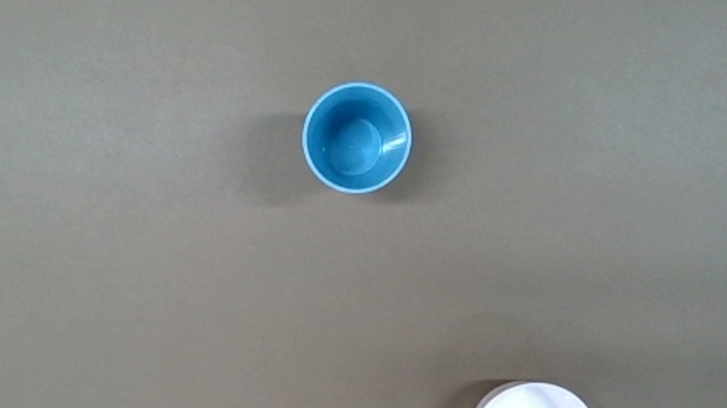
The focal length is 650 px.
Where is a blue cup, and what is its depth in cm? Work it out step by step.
Position in the image: (356, 126)
Edges: (356, 83), (356, 192)
Size in pixels = 192 - 83 = 109 px
True size ≈ 9.0 cm
Depth = focal length · true size / size in pixels = 650 · 9.0 / 109 = 53.7 cm
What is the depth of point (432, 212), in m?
0.608
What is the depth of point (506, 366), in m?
0.627
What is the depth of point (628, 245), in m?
0.604
